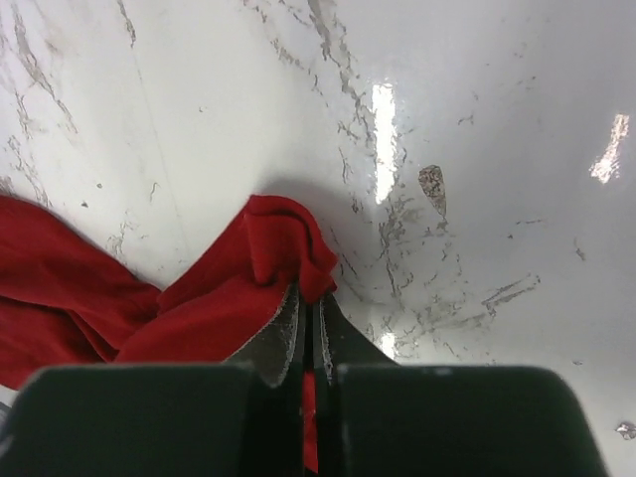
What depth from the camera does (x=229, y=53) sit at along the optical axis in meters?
0.126

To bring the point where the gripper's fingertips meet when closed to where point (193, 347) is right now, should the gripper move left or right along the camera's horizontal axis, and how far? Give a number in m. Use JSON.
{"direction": "left", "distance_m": 0.050}

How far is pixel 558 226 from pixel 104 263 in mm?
219

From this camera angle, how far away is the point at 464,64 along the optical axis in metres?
0.096

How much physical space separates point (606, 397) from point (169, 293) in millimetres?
175

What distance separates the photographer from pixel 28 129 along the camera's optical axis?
20.3cm

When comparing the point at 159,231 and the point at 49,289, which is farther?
the point at 49,289

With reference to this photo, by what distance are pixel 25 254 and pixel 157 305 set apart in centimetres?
10.1

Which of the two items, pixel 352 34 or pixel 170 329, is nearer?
pixel 352 34

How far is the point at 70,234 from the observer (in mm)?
225

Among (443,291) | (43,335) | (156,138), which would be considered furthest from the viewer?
(43,335)

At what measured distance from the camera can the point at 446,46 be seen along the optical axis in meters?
0.096

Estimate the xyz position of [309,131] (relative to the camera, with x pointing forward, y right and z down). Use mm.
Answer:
(124, -2, -35)

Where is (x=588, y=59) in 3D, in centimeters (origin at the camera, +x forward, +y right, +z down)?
(8.4, 6.0, -3.9)

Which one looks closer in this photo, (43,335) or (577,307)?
(577,307)

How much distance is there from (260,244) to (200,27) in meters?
0.076

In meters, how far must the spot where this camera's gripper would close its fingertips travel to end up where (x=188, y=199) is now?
0.067

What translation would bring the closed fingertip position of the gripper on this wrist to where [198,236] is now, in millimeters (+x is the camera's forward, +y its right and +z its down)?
(25, -51, -22)

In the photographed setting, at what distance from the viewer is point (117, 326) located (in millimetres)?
212

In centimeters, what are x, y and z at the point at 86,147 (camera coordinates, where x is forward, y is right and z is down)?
(18.5, -11.0, -4.4)

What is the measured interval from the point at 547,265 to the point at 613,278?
1.5cm

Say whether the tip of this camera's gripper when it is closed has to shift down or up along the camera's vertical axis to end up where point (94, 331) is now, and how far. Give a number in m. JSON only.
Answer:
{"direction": "down", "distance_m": 0.035}

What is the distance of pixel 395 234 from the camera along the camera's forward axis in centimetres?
12.6

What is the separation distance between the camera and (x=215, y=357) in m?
0.162

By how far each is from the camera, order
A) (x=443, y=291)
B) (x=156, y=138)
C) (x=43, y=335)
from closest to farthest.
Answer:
1. (x=443, y=291)
2. (x=156, y=138)
3. (x=43, y=335)

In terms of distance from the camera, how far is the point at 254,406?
1.49 inches
